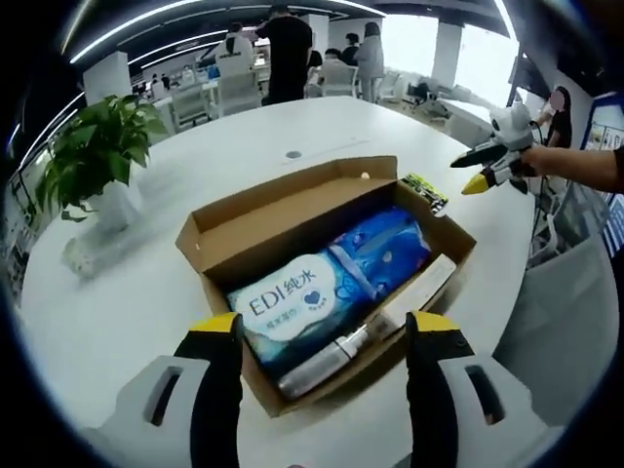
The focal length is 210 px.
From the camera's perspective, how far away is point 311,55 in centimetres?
180.2

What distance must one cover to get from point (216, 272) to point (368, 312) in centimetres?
18.4

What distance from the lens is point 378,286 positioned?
0.24m

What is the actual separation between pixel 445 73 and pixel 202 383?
528.6 centimetres

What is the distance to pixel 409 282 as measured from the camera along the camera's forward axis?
0.27 meters

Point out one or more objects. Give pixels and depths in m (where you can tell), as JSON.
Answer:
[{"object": "silver tube", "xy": [328, 355], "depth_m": 0.184}, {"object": "potted plant", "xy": [93, 145]}, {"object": "white round table", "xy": [175, 292], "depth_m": 0.246}, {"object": "open cardboard shoe box", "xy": [260, 225]}, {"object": "soft blue-and-white wipes pack", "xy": [322, 283], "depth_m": 0.206}, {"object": "pouch", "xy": [425, 190], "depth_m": 0.423}]

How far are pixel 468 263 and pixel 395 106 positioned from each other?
4.46 meters

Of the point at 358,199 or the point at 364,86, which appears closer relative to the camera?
the point at 358,199

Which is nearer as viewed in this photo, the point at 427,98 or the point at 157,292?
the point at 157,292

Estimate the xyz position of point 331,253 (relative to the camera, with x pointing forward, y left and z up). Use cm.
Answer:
(25.7, -1.3, -3.4)

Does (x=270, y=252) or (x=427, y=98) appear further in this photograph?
(x=427, y=98)

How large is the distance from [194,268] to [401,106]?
15.878ft

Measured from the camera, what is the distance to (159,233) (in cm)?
32.4

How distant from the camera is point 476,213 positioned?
38.4 centimetres

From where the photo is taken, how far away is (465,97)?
2.87 m

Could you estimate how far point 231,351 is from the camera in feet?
0.24

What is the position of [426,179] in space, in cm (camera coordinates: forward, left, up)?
(46.0, -26.5, 11.5)

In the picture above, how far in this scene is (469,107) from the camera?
1743 millimetres
